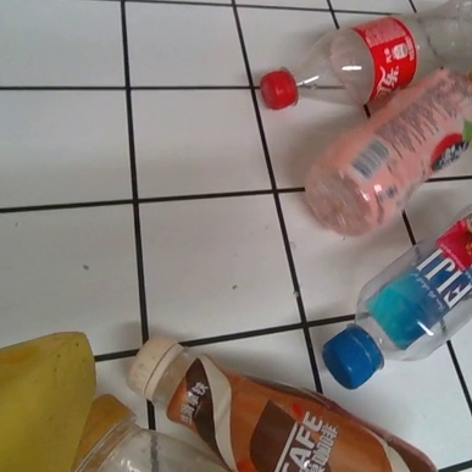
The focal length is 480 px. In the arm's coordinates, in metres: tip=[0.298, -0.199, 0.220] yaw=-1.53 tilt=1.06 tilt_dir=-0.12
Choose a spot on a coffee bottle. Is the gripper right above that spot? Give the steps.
Coffee bottle: pixel (271, 429)
Spot straight below the gripper: (197, 440)
Gap right in the picture ≈ 0.032 m
Gap up in the picture ≈ 0.004 m
Picture right, in the arm's axes = (cos(yaw), sin(yaw)) = (cos(-1.53), sin(-1.53)) = (0.041, -0.999)
Picture up, in the arm's axes = (-sin(yaw), cos(yaw)) = (0.999, 0.041)
Move = gap right × picture right + gap up × picture up = 0.032 × (0.041, -0.999) + 0.004 × (0.999, 0.041) = (0.005, -0.032) m
Target = tip + move = (0.298, -0.199) + (0.005, -0.032) = (0.303, -0.231) m
Distance to move = √(0.005² + (-0.032)²) = 0.032 m
Lined up (within 0.02 m)? 0.032 ≥ 0.02, so no
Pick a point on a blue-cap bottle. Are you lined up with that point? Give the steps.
Blue-cap bottle: pixel (431, 295)
Spot straight below the gripper: (197, 440)
Gap right in the picture ≈ 0.124 m
Gap up in the picture ≈ 0.077 m
Picture right, in the arm's axes = (cos(yaw), sin(yaw)) = (cos(-1.53), sin(-1.53)) = (0.041, -0.999)
Picture up, in the arm's axes = (-sin(yaw), cos(yaw)) = (0.999, 0.041)
Move = gap right × picture right + gap up × picture up = 0.124 × (0.041, -0.999) + 0.077 × (0.999, 0.041) = (0.082, -0.121) m
Target = tip + move = (0.298, -0.199) + (0.082, -0.121) = (0.380, -0.320) m
Distance to move = √(0.082² + (-0.121)²) = 0.146 m
Lined up (within 0.02 m)? 0.146 ≥ 0.02, so no
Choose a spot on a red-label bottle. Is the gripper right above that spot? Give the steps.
Red-label bottle: pixel (376, 57)
Spot straight below the gripper: (197, 440)
Gap right in the picture ≈ 0.108 m
Gap up in the picture ≈ 0.272 m
Picture right, in the arm's axes = (cos(yaw), sin(yaw)) = (cos(-1.53), sin(-1.53)) = (0.041, -0.999)
Picture up, in the arm's axes = (-sin(yaw), cos(yaw)) = (0.999, 0.041)
Move = gap right × picture right + gap up × picture up = 0.108 × (0.041, -0.999) + 0.272 × (0.999, 0.041) = (0.276, -0.097) m
Target = tip + move = (0.298, -0.199) + (0.276, -0.097) = (0.574, -0.296) m
Distance to move = √(0.276² + (-0.097)²) = 0.293 m
Lined up (within 0.02 m)? 0.293 ≥ 0.02, so no
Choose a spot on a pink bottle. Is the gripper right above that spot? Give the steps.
Pink bottle: pixel (394, 148)
Spot straight below the gripper: (197, 440)
Gap right in the picture ≈ 0.108 m
Gap up in the picture ≈ 0.176 m
Picture right, in the arm's axes = (cos(yaw), sin(yaw)) = (cos(-1.53), sin(-1.53)) = (0.041, -0.999)
Picture up, in the arm's axes = (-sin(yaw), cos(yaw)) = (0.999, 0.041)
Move = gap right × picture right + gap up × picture up = 0.108 × (0.041, -0.999) + 0.176 × (0.999, 0.041) = (0.180, -0.101) m
Target = tip + move = (0.298, -0.199) + (0.180, -0.101) = (0.478, -0.300) m
Distance to move = √(0.180² + (-0.101)²) = 0.206 m
Lined up (within 0.02 m)? 0.206 ≥ 0.02, so no
